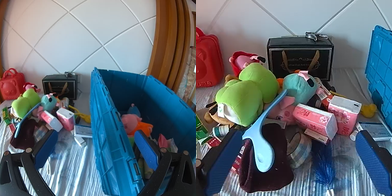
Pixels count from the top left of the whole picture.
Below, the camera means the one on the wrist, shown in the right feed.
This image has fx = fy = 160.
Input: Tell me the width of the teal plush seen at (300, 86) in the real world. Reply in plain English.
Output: Something like 9.3 cm.
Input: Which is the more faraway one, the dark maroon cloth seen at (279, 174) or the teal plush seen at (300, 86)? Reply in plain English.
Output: The teal plush, it's more distant.
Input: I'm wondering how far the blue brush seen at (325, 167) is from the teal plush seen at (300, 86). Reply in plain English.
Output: The distance is about 23.5 cm.
